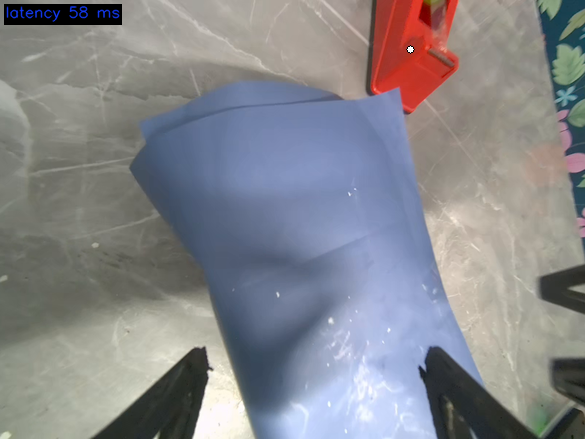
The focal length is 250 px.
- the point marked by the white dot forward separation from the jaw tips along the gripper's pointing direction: 19 centimeters
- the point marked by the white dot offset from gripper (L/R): Right 8 centimeters
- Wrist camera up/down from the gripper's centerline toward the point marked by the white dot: Up
